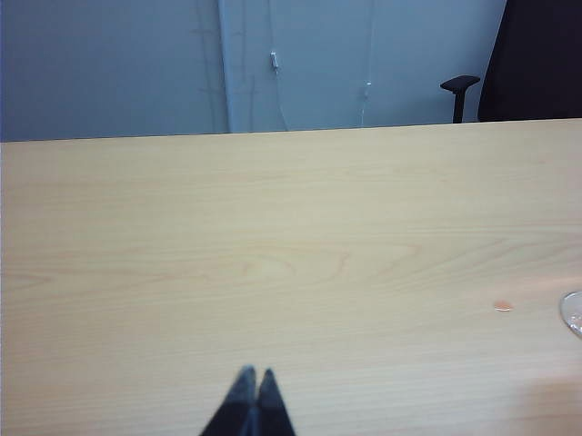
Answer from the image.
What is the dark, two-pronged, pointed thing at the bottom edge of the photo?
It looks like the tips of the gripper's fingers.
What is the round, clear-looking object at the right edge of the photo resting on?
the wooden table
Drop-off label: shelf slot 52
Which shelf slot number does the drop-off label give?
slot 52
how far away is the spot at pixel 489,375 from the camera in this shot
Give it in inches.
10.8 inches.
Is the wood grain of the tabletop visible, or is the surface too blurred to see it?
The wood grain is faintly visible across the tabletop.
